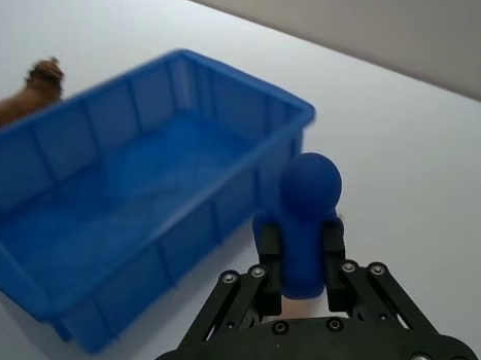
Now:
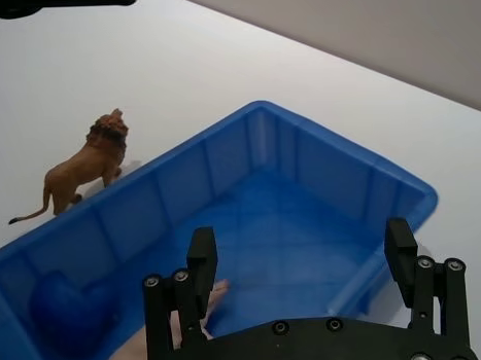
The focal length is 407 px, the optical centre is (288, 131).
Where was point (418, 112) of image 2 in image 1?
[328, 67]
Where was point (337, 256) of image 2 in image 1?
hidden
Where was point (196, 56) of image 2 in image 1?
[134, 24]
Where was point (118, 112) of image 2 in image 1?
[54, 59]
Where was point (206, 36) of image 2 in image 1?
[144, 8]
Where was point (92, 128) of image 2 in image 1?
[29, 72]
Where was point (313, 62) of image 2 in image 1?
[241, 29]
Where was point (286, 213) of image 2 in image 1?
[204, 142]
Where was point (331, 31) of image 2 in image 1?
[257, 1]
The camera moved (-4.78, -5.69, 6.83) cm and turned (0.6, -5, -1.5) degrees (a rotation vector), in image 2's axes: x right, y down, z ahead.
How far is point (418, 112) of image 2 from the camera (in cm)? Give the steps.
Match in image 1: (328, 67)
Lens distortion: small
With the camera's turn undone = (328, 67) rotated by (-0.6, 5, 1.5) degrees = (366, 72)
Disparity in x = 366 − 418 = -52 px
Pixels from centre = 366 − 288 = 78 px
Depth = (focal length × move right − pixels from centre × move ahead) ÷ disparity = (407 × (-4.78) − 78 × 6.83) ÷ (-52) = (-1945.46 − 532.74) ÷ (-52) = -2478.2 ÷ (-52) = 47.7 cm
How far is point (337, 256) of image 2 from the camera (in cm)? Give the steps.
Match in image 1: hidden, so can't triangulate
Depth by eye ≈ 31.6 cm
